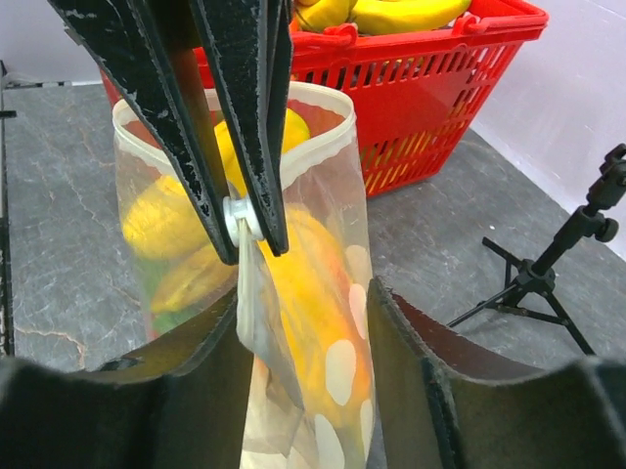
the zipper near [241, 209] camera distance:
12.3 centimeters
the spot at pixel [91, 351] range from camera:
36.4 centimeters
farther object (the spot at pixel [436, 232] | the spot at pixel [135, 98]):
The spot at pixel [436, 232]
